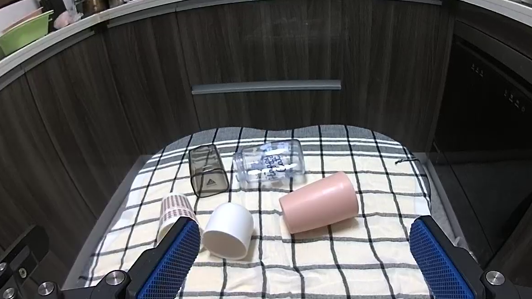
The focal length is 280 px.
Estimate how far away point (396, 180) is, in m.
0.498
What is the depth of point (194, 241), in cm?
10.4
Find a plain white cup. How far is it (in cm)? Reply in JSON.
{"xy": [228, 230], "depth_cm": 34.2}
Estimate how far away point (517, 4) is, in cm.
43.2
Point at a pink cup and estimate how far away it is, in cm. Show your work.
Location: (326, 202)
Endpoints: (283, 215), (354, 191)
Span in the image = √((354 - 283)² + (215 - 191)²) = 75 px
Physical span ≈ 10.6 cm
Distance = focal length · physical span / span in the image = 280 · 10.6 / 75 = 39.6 cm
